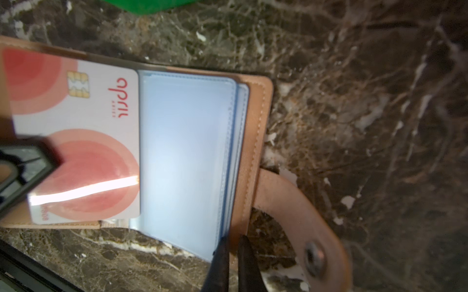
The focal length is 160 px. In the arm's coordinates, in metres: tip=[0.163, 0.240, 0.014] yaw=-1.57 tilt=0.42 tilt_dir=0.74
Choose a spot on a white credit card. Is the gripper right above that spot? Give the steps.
White credit card: at (101, 118)
Going straight down, the gripper lands at: (232, 243)
Error right in the image ≈ -0.066 m
Error up in the image ≈ 0.066 m
Image right, in the arm's axes = (cos(yaw), sin(yaw)) = (cos(-1.57), sin(-1.57)) = (0.001, -1.000)
Image up, in the arm's axes = (-sin(yaw), cos(yaw)) = (1.000, 0.001)
Move = error right × image right + error up × image up = -0.066 × (0.001, -1.000) + 0.066 × (1.000, 0.001) = (0.066, 0.066) m
Target = tip + move = (0.163, 0.240) + (0.066, 0.066) = (0.229, 0.306) m
Distance to move = √(0.066² + 0.066²) = 0.093 m
Lined up (within 0.02 m)? 0.093 ≥ 0.02, so no
